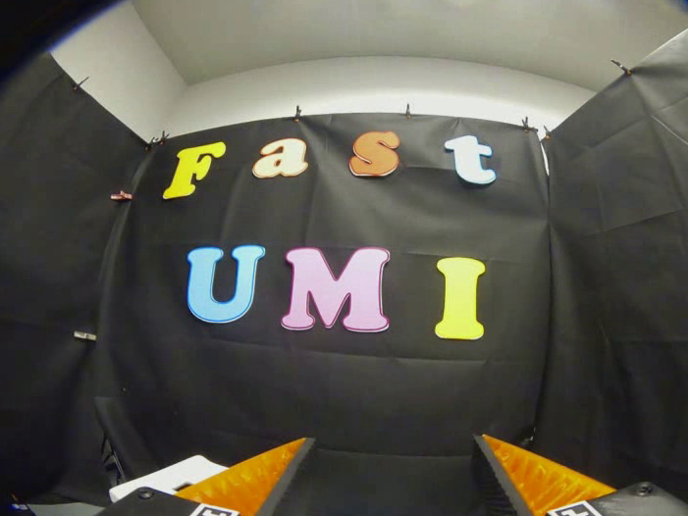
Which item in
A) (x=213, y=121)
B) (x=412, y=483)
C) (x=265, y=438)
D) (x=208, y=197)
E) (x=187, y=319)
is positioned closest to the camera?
(x=412, y=483)

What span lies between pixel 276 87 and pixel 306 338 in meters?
1.52

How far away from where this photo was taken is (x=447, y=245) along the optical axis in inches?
41.46

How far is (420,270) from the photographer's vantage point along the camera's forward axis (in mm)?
1037

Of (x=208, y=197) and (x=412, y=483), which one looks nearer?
(x=412, y=483)

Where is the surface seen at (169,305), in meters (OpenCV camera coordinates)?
(-0.724, 0.188, 1.134)

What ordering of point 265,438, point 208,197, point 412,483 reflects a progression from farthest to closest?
point 208,197 → point 265,438 → point 412,483

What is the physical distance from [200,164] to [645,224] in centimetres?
172.8

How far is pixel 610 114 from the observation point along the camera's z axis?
0.69 m

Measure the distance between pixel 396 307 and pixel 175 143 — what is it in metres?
1.51

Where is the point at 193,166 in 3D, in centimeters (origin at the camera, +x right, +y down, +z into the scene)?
(-73.5, -52.1, 133.5)

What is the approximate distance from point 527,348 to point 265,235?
3.439 feet

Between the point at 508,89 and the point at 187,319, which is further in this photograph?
the point at 508,89

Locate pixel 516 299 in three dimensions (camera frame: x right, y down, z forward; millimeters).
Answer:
(582, 151, 950)

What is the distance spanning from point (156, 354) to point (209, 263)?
0.49 metres

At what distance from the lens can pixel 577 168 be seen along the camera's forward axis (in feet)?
2.89

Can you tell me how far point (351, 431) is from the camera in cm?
90.2

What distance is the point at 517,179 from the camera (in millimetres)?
1105

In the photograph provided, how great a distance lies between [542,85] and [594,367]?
1772mm

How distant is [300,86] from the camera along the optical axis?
147.5cm

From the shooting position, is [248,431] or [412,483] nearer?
[412,483]

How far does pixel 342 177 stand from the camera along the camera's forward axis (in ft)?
3.97

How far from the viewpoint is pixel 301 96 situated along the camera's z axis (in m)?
1.44
